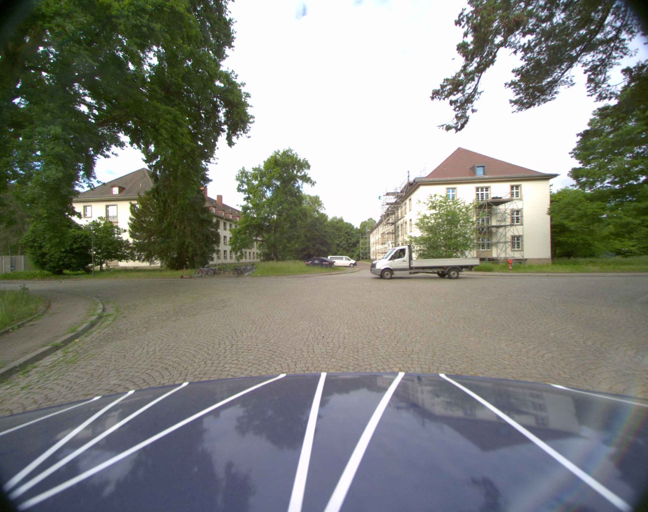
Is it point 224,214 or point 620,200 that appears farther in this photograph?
point 224,214

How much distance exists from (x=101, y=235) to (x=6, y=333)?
26.6 metres

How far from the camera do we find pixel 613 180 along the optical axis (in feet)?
70.1

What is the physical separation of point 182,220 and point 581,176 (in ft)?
141

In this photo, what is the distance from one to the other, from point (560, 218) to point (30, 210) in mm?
39671

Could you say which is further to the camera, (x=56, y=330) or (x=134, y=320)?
(x=134, y=320)

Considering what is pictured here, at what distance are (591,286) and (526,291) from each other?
468 centimetres

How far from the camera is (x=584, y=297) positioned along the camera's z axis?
9121 millimetres

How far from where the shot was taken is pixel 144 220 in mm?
26129

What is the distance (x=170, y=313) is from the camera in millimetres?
7763

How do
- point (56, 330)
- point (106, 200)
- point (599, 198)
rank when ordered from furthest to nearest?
point (106, 200) → point (599, 198) → point (56, 330)

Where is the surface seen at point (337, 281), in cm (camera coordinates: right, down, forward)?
(94, 177, 1624)

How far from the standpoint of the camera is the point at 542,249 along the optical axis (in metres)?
31.1

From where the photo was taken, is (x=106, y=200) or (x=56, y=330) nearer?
(x=56, y=330)

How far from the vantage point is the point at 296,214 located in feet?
136

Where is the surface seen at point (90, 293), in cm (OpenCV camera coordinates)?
(-1352, 218, 1328)

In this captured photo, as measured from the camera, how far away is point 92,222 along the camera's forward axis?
88.5 feet

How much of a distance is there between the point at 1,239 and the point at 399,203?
8503 cm

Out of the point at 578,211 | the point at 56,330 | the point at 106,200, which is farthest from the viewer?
the point at 106,200

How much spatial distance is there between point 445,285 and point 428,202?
73.7ft

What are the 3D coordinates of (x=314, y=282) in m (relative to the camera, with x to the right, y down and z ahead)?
(-0.61, 1.78, 15.32)

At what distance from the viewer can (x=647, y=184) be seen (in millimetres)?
21130

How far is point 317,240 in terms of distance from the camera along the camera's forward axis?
56.8 meters
